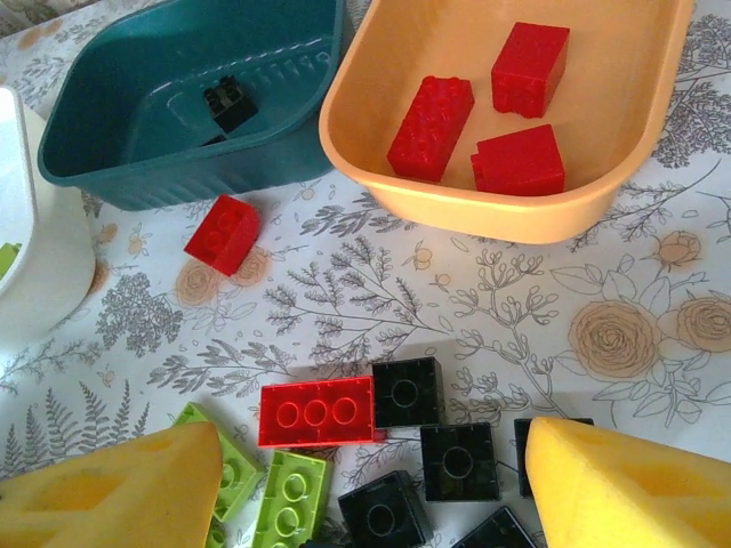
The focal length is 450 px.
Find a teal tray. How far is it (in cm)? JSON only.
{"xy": [171, 171], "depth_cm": 28.9}
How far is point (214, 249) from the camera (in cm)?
29.3
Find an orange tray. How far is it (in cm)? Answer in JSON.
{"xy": [491, 211], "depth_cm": 20.0}
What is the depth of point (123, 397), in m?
0.298
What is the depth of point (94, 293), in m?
0.347
